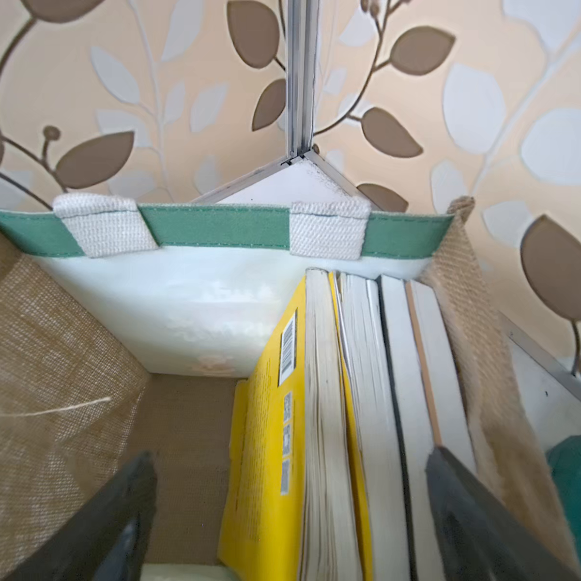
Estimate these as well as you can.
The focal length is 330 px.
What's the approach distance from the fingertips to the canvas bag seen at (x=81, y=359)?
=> About 131 millimeters
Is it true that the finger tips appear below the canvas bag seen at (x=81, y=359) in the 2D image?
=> Yes
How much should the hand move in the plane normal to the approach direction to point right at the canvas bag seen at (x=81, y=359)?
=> 154 millimeters to the left and 68 millimeters down
